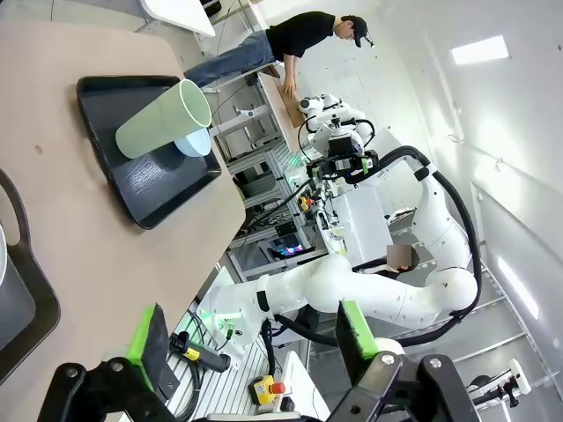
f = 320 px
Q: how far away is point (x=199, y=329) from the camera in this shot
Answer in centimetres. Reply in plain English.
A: Seen from the camera, point (x=199, y=329) lies at a depth of 78 cm.
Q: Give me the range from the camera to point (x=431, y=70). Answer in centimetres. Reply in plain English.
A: Relative to the camera, point (x=431, y=70) sits at a depth of 362 cm.
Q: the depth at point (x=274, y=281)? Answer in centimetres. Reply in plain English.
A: Seen from the camera, point (x=274, y=281) lies at a depth of 84 cm.
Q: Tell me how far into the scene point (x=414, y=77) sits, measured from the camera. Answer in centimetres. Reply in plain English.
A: Along the camera's viewing axis, point (x=414, y=77) is 429 cm out.
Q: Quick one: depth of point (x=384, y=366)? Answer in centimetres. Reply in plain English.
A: In camera coordinates, point (x=384, y=366) has a depth of 9 cm.
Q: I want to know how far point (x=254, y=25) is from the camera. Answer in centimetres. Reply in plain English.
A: Seen from the camera, point (x=254, y=25) lies at a depth of 323 cm.
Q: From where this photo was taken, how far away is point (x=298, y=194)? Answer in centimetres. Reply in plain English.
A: In camera coordinates, point (x=298, y=194) has a depth of 231 cm.
